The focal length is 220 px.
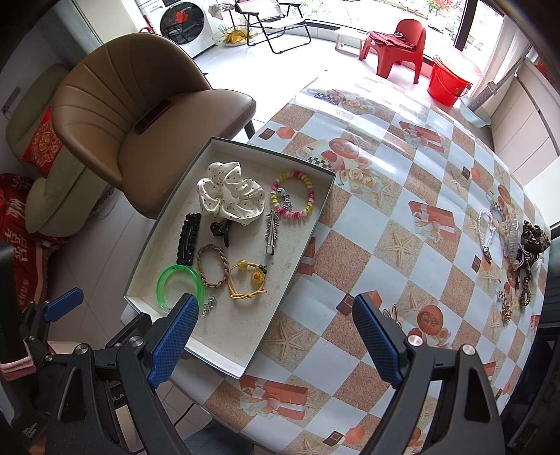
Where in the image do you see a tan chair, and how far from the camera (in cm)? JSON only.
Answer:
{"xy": [147, 133], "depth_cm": 55.7}

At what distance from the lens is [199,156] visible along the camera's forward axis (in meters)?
0.303

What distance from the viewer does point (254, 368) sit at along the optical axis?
240 mm

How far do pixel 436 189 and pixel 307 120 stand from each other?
0.834 feet

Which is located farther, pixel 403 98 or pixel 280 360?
pixel 403 98

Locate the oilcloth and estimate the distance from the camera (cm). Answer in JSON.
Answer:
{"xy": [396, 224], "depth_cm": 27.0}

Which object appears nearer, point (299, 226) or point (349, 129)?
point (299, 226)

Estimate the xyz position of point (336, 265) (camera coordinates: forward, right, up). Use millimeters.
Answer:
(265, 79, -33)

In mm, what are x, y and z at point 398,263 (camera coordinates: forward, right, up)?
(255, 166, -33)

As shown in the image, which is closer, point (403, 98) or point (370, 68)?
point (403, 98)

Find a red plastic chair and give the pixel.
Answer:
(413, 31)

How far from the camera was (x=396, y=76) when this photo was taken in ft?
3.531

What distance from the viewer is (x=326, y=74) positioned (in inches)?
14.60

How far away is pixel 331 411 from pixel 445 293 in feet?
0.753

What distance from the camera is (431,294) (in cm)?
23.5

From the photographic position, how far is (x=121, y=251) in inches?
37.43

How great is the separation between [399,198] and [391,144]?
0.352 ft

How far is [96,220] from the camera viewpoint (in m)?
1.017

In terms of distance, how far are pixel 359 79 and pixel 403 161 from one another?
0.235m

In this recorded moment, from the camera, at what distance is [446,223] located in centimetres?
25.8
